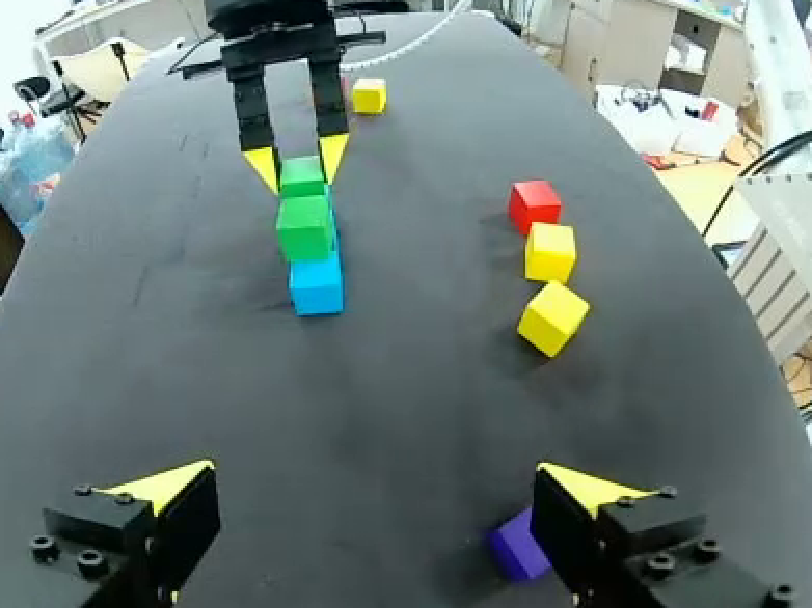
What gripper opening do I need for the green cube at (304, 223)? Answer: 3.4 centimetres.
Please compute the straight-line distance between the purple cube at (516, 550) and the green cube at (304, 223). Answer: 21.3 centimetres.
